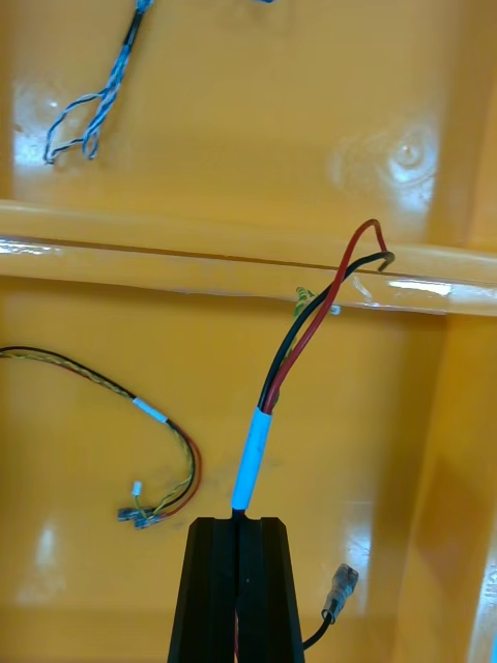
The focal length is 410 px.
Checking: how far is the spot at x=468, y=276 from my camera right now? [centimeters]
Estimated at 19.2 centimeters.
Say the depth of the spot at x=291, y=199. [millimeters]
The spot at x=291, y=199 sits about 244 millimeters away.
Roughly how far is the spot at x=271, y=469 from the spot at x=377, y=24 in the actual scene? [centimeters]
Roughly 27.6 centimeters in a straight line.
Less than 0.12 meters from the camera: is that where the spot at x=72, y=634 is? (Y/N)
N
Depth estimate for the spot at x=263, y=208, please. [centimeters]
It's 24.4 centimeters away.
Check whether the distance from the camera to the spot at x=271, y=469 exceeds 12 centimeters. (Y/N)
Y
